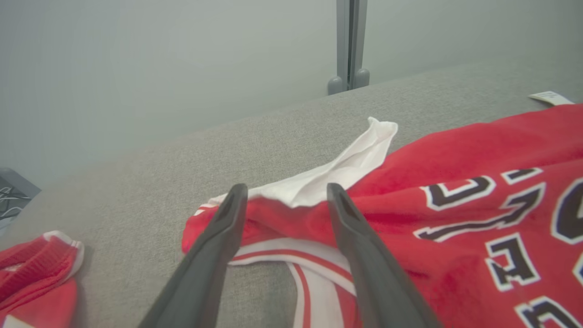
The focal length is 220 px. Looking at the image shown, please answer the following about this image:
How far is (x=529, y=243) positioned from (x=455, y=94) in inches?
7.52

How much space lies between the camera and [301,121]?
260 mm

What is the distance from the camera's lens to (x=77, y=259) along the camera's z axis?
0.159 m

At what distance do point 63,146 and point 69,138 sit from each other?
38mm

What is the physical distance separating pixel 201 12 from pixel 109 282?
0.484 m

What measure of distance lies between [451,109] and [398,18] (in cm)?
41.6

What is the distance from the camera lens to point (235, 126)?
284mm

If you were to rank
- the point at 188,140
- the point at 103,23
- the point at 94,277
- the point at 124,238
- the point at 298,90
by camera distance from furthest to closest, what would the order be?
the point at 298,90, the point at 103,23, the point at 188,140, the point at 124,238, the point at 94,277

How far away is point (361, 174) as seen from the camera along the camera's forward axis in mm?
145

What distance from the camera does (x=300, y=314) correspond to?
0.400ft

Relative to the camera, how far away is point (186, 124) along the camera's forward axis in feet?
1.949

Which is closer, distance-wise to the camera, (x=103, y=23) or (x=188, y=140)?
(x=188, y=140)

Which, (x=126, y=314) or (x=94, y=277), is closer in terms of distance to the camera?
(x=126, y=314)

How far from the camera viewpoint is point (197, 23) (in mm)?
439

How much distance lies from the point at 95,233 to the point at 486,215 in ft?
0.921

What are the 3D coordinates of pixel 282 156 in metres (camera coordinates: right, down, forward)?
(-0.009, -0.017, 0.216)

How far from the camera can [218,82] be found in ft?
1.749

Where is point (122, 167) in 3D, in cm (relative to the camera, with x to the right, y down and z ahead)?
(-19.9, -0.8, 25.8)

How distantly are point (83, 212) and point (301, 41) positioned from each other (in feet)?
1.643

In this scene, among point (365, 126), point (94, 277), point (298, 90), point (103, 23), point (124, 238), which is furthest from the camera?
point (298, 90)

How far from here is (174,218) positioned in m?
0.183

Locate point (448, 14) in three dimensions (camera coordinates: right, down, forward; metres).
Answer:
(0.373, -0.382, 0.512)

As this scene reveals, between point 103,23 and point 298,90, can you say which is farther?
point 298,90
